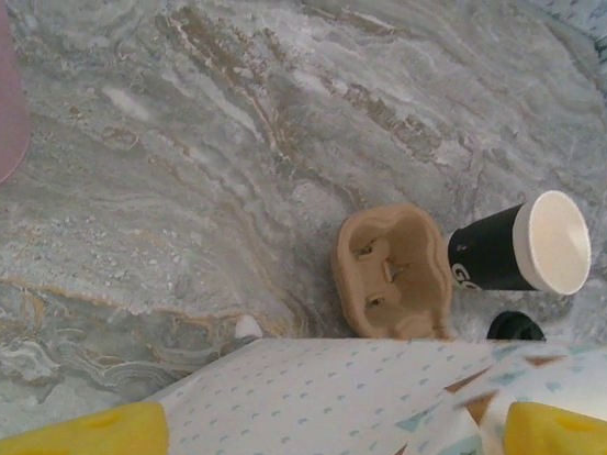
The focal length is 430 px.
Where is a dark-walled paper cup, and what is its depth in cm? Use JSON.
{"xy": [532, 246], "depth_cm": 33.5}
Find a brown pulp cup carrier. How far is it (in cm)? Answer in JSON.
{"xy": [388, 257], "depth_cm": 38.4}
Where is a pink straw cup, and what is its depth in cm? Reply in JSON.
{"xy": [0, 112], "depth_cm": 19.4}
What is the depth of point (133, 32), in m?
0.306
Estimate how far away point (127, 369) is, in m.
0.277
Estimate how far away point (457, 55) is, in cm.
49.1
